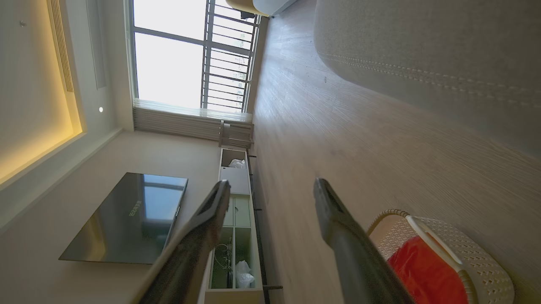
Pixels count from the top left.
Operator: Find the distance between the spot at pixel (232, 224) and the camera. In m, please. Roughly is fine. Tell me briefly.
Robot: Roughly 1.7 meters from the viewpoint.
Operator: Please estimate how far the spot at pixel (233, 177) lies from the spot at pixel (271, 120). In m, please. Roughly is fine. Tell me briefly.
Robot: Straight line: 0.7 meters.
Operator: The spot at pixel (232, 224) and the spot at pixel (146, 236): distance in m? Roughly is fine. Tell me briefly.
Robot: Best guess: 0.7 meters.
